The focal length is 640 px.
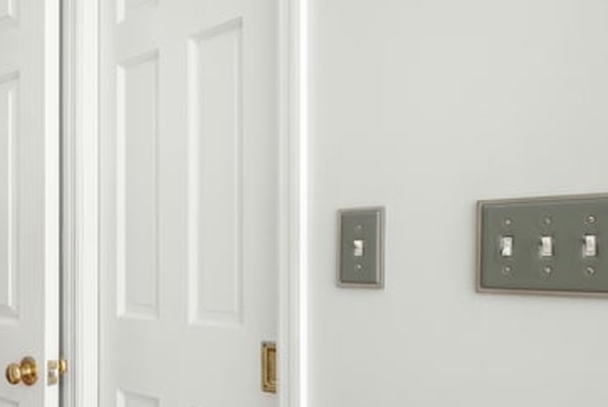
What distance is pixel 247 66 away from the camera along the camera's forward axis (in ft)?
3.95

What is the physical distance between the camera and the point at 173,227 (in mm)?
1297

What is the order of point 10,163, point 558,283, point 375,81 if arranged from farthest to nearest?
point 10,163 > point 375,81 > point 558,283

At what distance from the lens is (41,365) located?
4.40ft

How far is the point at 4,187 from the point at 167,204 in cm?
47

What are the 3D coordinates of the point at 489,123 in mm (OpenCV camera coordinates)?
(246, -104, 892)

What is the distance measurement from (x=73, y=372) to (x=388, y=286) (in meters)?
0.84

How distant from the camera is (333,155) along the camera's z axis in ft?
3.43

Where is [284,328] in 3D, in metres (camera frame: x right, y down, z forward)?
(-0.03, 0.21, 1.06)

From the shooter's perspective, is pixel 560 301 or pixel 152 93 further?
pixel 152 93

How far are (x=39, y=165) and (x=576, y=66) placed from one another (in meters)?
1.08

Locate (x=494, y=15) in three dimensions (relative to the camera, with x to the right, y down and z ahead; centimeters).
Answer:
(25, -25, 90)

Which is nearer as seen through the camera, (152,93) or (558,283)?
(558,283)

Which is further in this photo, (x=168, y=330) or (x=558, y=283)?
(x=168, y=330)

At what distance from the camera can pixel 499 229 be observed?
0.87 m

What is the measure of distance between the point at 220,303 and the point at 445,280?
480mm

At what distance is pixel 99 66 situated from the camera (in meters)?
1.47

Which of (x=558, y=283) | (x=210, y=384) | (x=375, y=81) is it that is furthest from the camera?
(x=210, y=384)

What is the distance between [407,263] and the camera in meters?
0.95

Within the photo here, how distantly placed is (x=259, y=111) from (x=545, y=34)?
1.66 ft

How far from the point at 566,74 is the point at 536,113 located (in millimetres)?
55

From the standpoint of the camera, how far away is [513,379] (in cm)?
85

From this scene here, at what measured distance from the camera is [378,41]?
1.01 metres
